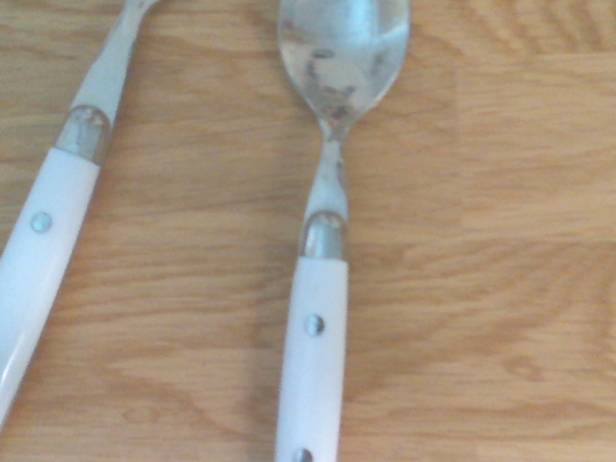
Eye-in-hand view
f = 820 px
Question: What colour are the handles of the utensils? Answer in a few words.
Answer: White, with metal rivets

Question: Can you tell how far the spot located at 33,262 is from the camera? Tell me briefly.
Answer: 204 mm, roughly.

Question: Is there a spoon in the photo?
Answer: Yes, there is a spoon in the photo.

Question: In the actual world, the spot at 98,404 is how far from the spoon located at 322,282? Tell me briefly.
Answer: ~67 mm

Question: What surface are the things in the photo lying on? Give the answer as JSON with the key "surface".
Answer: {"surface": "light brown wood-grain surface"}

